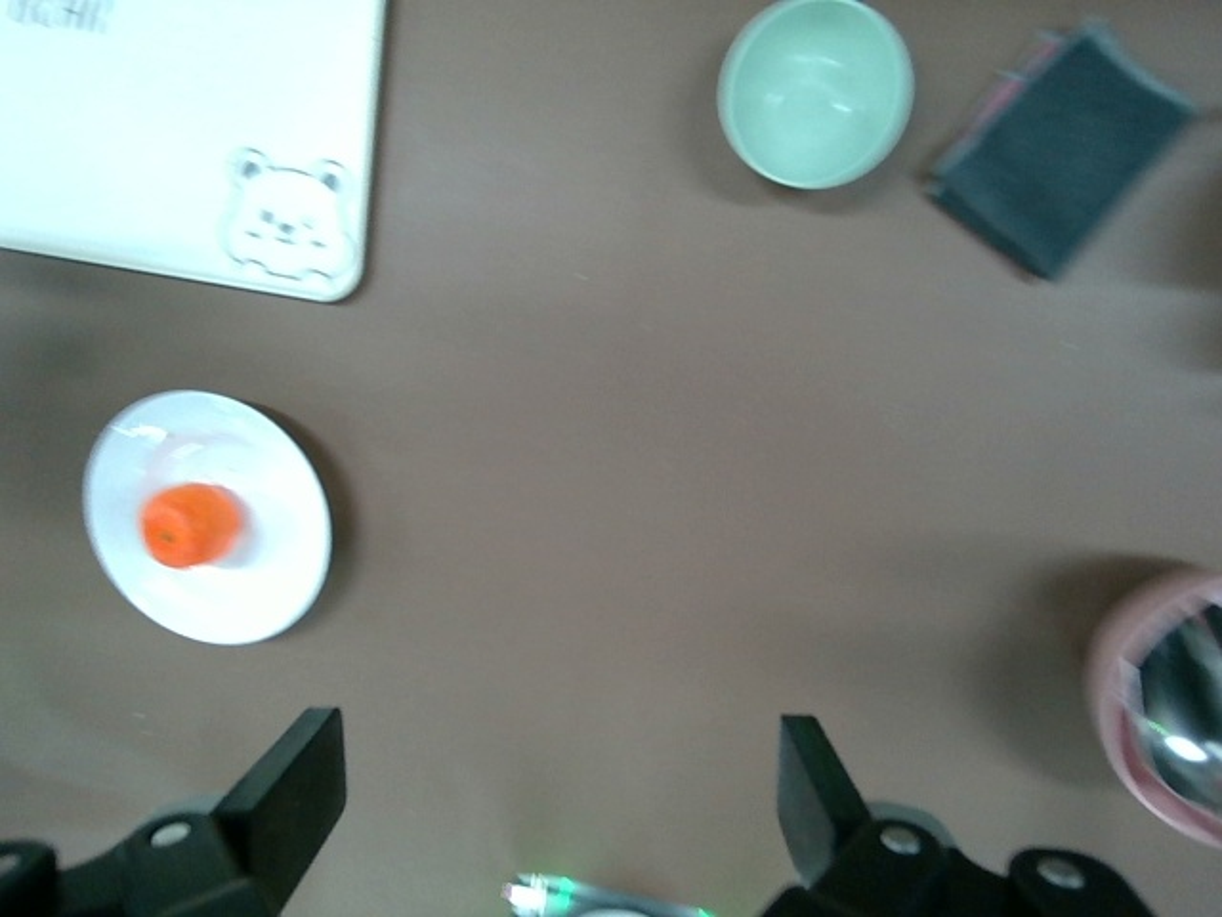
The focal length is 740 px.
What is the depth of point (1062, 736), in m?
0.603
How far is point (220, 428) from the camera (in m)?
0.633
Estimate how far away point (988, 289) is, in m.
0.547
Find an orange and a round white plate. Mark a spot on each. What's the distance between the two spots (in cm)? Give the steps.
Orange: pixel (188, 520), depth ~ 60.4 cm
Round white plate: pixel (176, 438), depth ~ 63.9 cm
Gap in the image plane ~ 7.5 cm
Depth gap = 63.9 - 60.4 = 3.5 cm
Total distance = sqrt(gap in the image plane**2 + depth gap**2) = sqrt(7.5**2 + 3.5**2) = 8.3 cm
